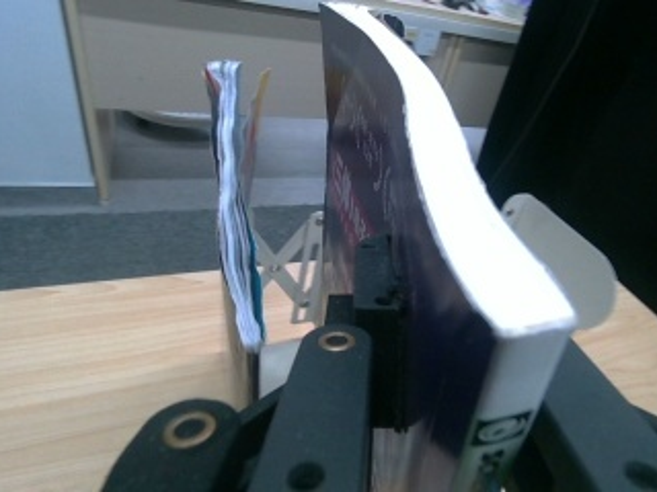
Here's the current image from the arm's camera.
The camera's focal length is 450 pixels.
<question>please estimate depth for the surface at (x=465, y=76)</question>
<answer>5.4 ft</answer>
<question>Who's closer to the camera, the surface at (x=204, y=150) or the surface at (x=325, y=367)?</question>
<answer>the surface at (x=325, y=367)</answer>
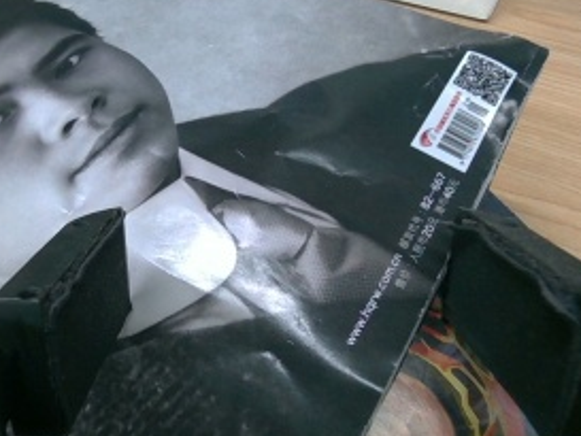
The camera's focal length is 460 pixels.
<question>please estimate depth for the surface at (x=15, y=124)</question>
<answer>0.4 ft</answer>
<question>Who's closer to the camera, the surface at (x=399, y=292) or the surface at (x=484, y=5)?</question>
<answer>the surface at (x=399, y=292)</answer>
